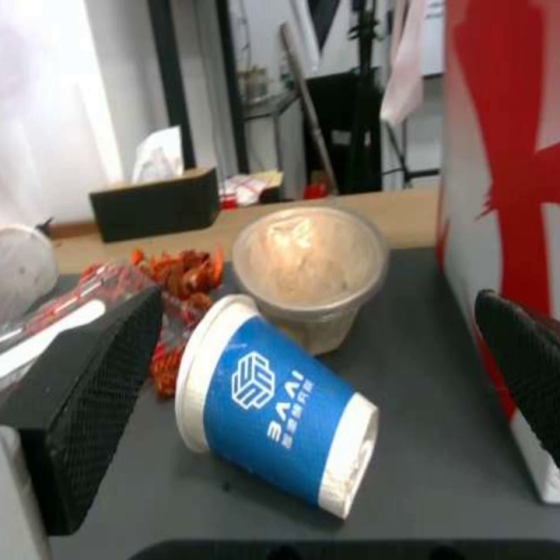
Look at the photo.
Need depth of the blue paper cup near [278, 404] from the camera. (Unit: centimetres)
23.4 cm.
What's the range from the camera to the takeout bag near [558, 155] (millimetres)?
174 mm.
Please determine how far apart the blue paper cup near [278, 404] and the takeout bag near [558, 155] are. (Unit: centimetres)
17.6 cm.
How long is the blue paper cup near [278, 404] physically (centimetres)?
13.5 cm.
